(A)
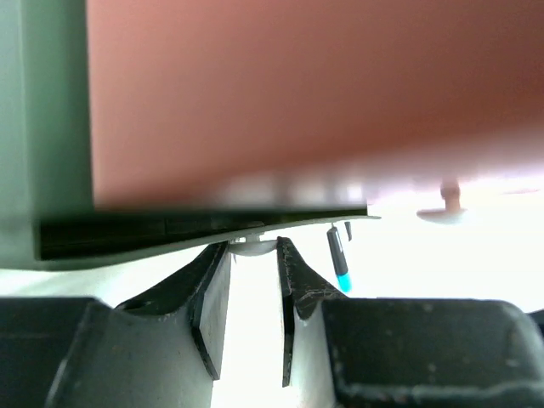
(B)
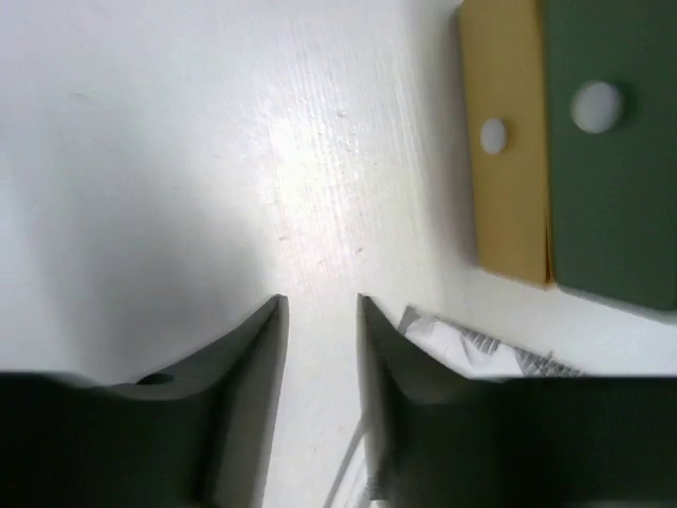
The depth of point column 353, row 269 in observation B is 27.5 cm.
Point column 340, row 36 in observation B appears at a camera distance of 25.1 cm.
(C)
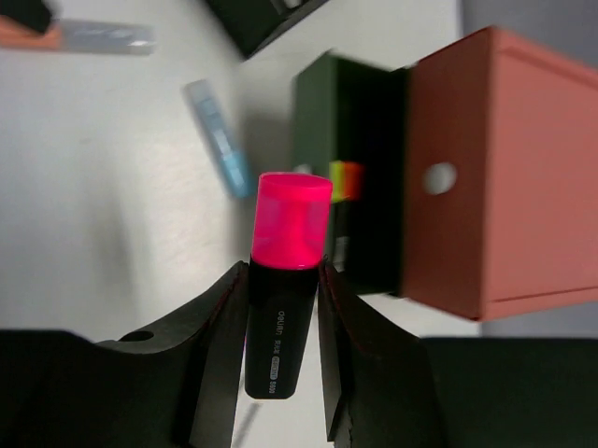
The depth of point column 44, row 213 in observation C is 30.0 cm.
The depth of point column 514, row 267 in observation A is 62.8 cm.
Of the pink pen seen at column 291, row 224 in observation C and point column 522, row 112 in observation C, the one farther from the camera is point column 522, row 112 in observation C.
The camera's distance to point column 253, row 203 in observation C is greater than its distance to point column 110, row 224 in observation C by 6.3 cm.
